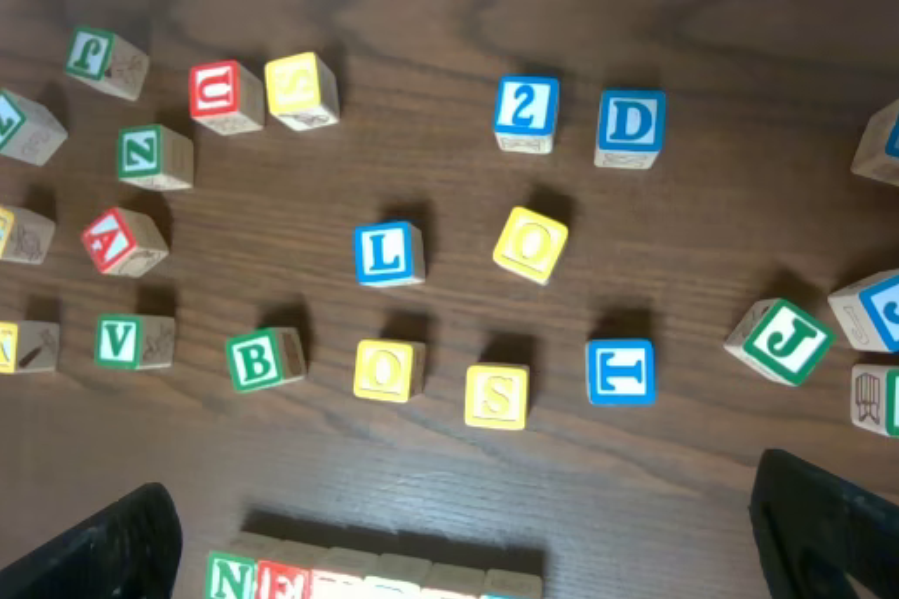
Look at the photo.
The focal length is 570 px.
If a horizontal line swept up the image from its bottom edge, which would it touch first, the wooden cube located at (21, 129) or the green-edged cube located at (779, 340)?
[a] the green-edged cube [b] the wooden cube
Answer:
a
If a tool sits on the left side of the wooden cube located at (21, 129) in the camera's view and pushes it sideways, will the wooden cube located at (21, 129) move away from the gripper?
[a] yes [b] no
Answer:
b
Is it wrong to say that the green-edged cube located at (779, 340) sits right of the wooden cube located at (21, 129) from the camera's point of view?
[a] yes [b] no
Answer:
b
